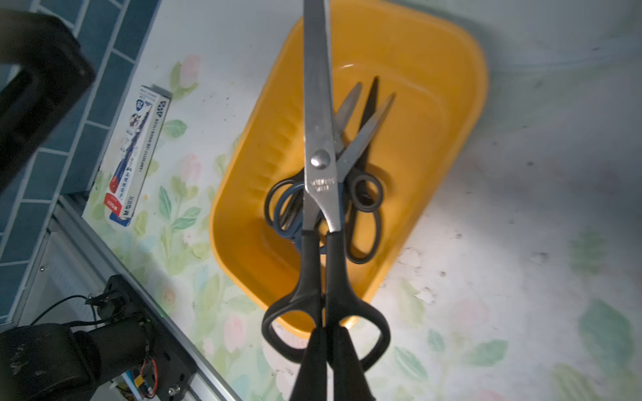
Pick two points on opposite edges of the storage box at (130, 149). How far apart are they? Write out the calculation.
True size ≈ 18.3 cm
Opposite edges: (111, 209), (150, 89)
Size in the image = √((150 − 111)² + (209 − 89)²) = 126 px
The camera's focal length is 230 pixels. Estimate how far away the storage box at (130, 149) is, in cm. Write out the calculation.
Distance from the camera = focal length × true size / size in the image = 230 × 18.3 / 126 = 33.4 cm
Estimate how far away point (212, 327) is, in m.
0.295
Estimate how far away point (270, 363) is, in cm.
26.5
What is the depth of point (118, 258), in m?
0.364
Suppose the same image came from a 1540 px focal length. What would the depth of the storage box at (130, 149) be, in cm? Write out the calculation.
Distance from the camera = focal length × true size / size in the image = 1540 × 18.3 / 126 = 223.7 cm
